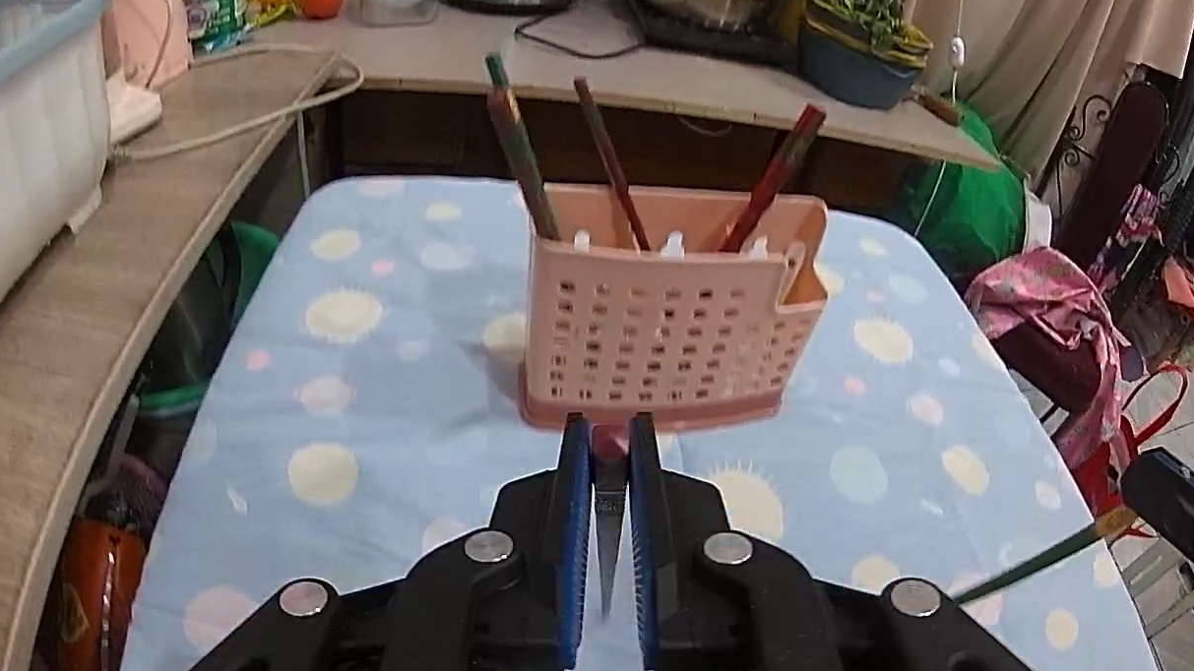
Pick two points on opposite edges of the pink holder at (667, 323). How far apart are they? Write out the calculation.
Actual size ~ 15.9 cm
Edges: (670, 430), (678, 190)
Apparent size = sqrt((678 - 670)**2 + (430 - 190)**2) = 240 px
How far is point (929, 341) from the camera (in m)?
0.508
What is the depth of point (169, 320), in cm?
53.1
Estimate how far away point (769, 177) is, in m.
0.347
